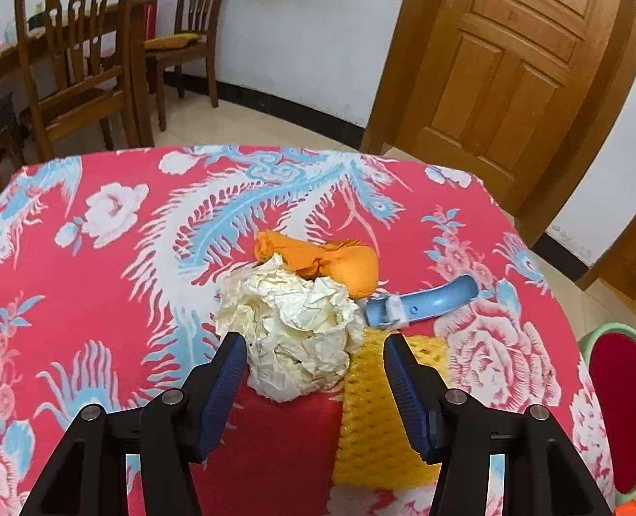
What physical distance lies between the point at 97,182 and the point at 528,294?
0.397m

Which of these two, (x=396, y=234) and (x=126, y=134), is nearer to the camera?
(x=396, y=234)

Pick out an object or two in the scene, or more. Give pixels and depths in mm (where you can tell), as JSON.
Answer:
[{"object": "desk", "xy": [85, 279], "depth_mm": 149}, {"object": "yellow foam net", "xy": [380, 418]}, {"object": "crumpled cream paper ball", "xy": [293, 330], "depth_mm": 116}]

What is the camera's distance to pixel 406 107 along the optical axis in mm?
1311

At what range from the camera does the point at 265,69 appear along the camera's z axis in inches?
53.21

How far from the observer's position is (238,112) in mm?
1516

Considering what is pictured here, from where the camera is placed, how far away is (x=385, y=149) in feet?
4.664

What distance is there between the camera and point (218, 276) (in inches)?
6.79

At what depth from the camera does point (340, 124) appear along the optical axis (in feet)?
4.499

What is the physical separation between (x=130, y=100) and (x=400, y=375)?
112.3 cm

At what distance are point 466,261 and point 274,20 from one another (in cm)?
154.7

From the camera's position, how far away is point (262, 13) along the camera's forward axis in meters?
1.120

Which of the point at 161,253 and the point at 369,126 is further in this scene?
the point at 369,126

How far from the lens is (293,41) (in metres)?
1.178

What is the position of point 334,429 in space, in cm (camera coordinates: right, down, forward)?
(0.8, 8.3, 12.7)

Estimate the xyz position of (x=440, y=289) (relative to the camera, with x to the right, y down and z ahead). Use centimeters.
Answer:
(7.8, 2.0, 17.8)

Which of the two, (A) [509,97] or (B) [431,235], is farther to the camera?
(A) [509,97]

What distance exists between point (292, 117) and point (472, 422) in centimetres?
163.6
